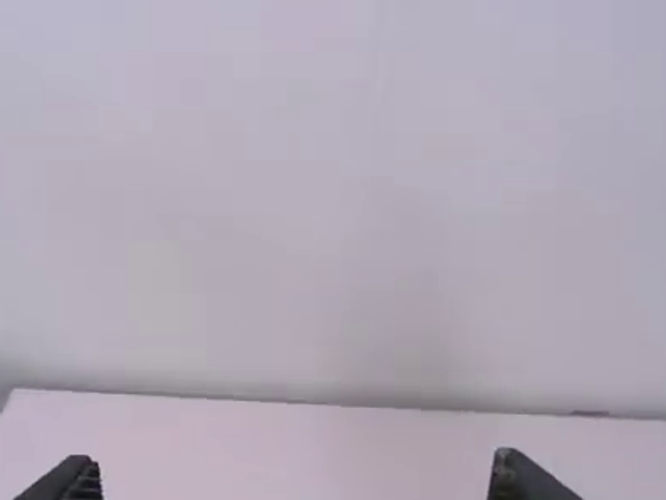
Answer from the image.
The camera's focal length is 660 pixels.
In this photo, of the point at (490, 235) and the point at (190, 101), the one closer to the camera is the point at (190, 101).
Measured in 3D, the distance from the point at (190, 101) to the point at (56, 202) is 13.9 cm.
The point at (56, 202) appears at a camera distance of 50.1 cm.
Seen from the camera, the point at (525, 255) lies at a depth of 55.7 cm.
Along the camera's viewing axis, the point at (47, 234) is 51.6 cm out.
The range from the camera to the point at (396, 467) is 56.2 cm.
